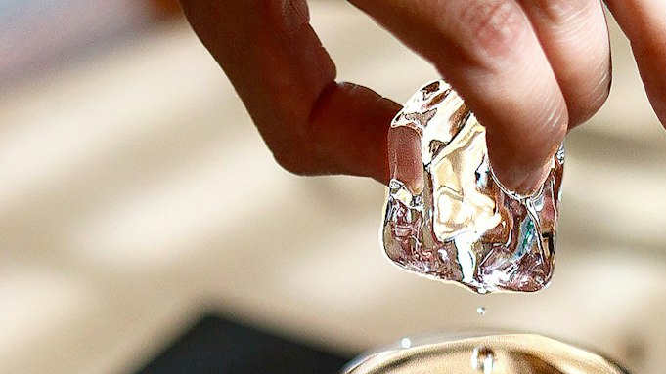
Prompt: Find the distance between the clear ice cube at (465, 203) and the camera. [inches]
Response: About 18.2 inches

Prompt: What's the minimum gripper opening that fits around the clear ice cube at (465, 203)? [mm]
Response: About 41 millimeters

